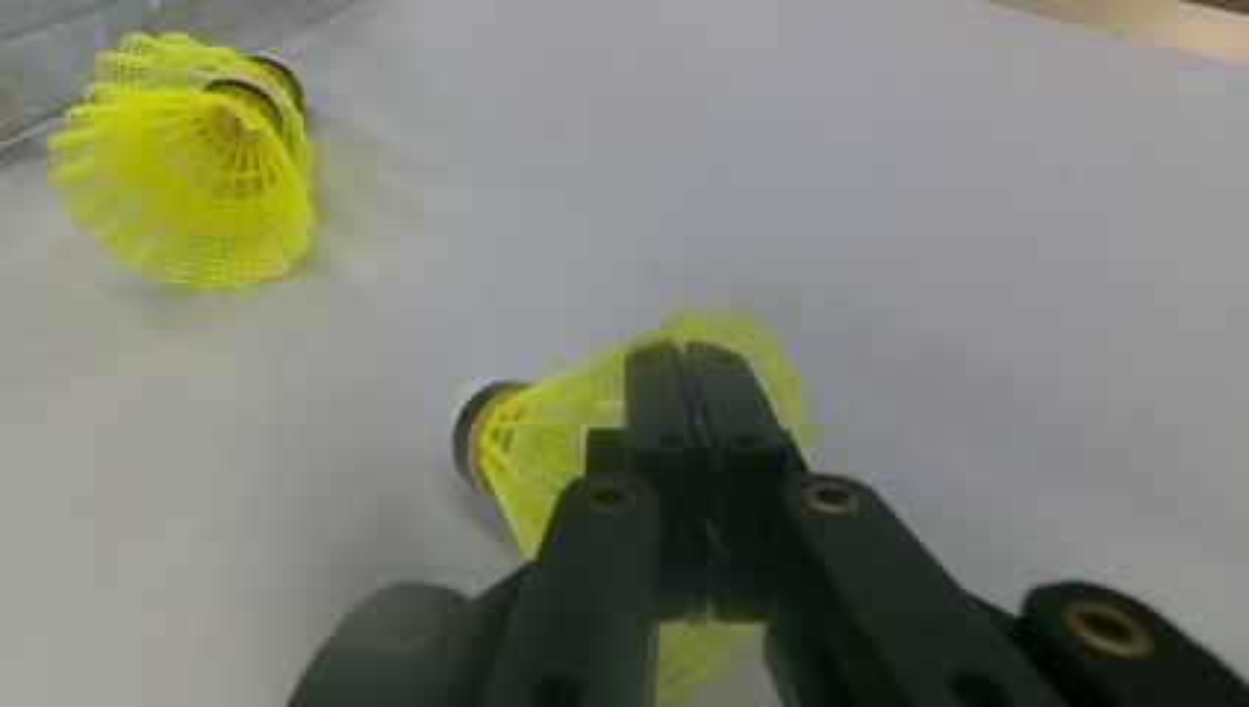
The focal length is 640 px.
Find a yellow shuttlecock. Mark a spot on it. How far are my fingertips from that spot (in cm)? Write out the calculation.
Where the fingertips would meet: pixel (674, 389), depth ≈ 11.2 cm
Yellow shuttlecock: pixel (181, 151), depth ≈ 20.9 cm
Forward = object depth − fingertip depth = 20.9 − 11.2 = 9.7 cm
Right of the fingertips ≈ -15.5 cm
Down from the fingertips ≈ -7.3 cm
Distance = √(forward² + right² + down²) = √(9.7² + (-15.5)² + (-7.3)²) = 19.7 cm
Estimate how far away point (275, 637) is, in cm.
13.9
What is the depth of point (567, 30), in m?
0.301
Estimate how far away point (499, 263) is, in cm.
20.8
